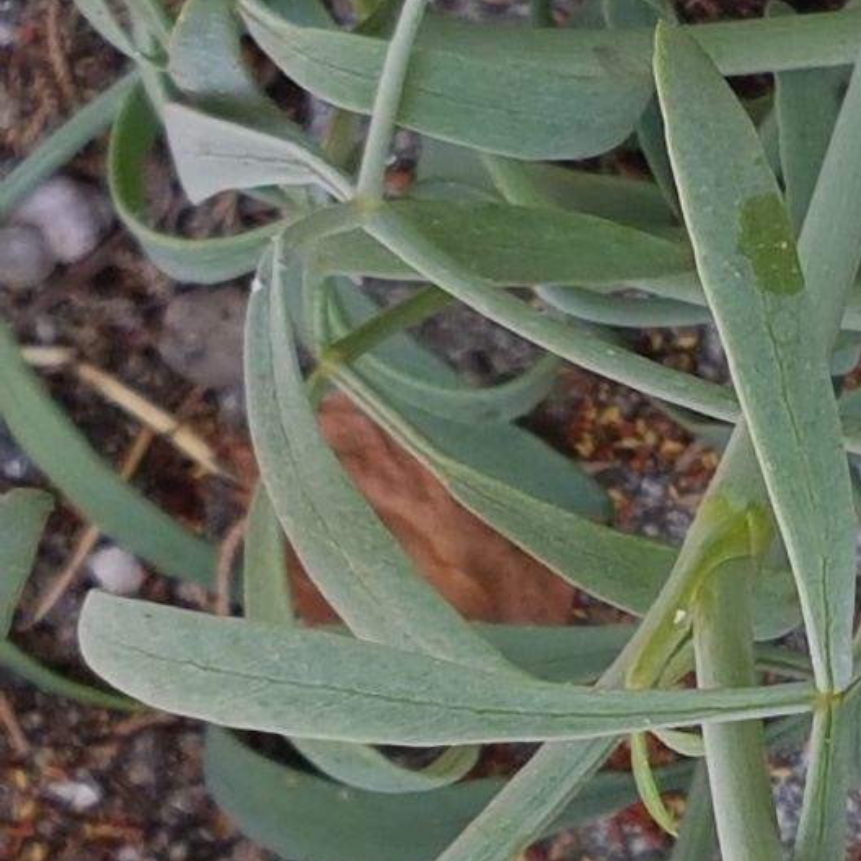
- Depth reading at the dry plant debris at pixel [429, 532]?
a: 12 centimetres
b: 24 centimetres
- b
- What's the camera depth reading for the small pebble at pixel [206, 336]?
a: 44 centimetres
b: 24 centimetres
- b
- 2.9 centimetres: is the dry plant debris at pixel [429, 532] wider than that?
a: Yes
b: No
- b
